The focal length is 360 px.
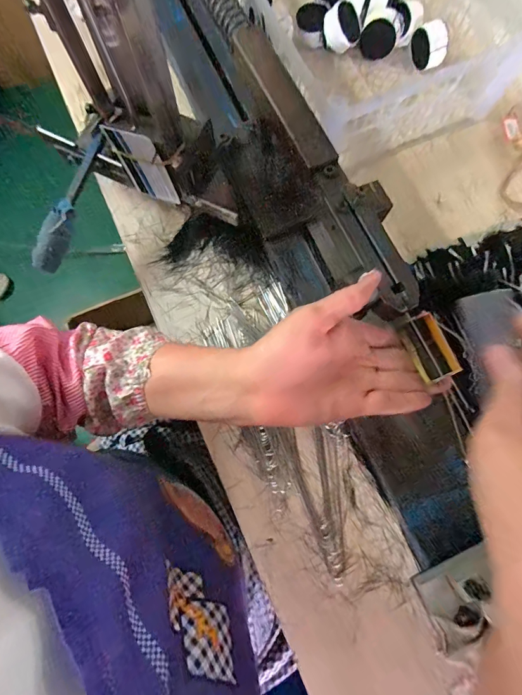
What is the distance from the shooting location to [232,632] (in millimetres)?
242

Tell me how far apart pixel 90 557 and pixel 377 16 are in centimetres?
66.1

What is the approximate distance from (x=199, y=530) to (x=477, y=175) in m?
0.55

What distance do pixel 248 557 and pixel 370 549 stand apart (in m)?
0.13

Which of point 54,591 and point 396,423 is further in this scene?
point 396,423

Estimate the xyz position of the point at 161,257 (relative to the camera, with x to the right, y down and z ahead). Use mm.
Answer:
(-128, -116, 462)

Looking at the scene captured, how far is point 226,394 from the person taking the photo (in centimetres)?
26.1

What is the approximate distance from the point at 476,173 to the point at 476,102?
8.6 centimetres

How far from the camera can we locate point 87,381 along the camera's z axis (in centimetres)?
28.5

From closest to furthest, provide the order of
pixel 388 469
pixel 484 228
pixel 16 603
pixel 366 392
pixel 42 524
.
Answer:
pixel 16 603 → pixel 42 524 → pixel 366 392 → pixel 388 469 → pixel 484 228

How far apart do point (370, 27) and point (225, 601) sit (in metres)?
0.67

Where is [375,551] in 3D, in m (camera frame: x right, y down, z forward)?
(0.125, 0.223, 0.390)

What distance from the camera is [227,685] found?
211 mm

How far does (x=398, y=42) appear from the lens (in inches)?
19.38

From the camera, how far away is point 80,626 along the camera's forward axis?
0.541ft

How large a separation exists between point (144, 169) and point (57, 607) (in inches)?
13.74

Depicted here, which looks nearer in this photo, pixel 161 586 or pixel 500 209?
pixel 161 586

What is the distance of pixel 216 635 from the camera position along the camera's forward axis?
22.9 cm

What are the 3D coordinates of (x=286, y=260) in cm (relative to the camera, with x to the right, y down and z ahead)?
(3.2, -10.9, 44.4)

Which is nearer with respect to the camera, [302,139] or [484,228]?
[302,139]

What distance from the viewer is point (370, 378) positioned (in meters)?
0.27

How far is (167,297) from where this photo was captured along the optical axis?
45.0 cm

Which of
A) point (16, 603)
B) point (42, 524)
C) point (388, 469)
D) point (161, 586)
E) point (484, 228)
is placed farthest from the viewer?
point (484, 228)
